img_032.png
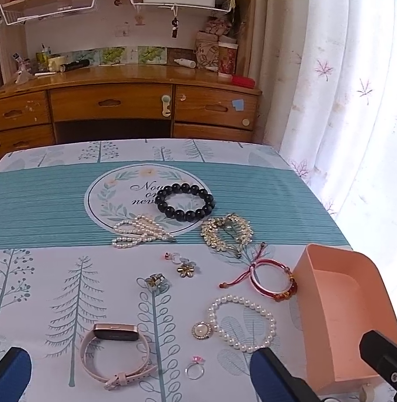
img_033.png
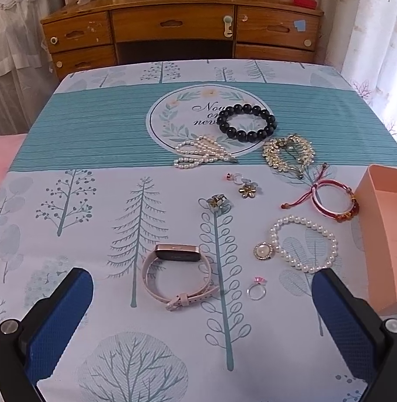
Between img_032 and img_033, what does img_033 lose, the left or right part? right
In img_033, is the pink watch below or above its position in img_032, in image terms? above
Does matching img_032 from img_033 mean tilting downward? no
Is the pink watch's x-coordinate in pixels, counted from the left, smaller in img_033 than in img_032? no
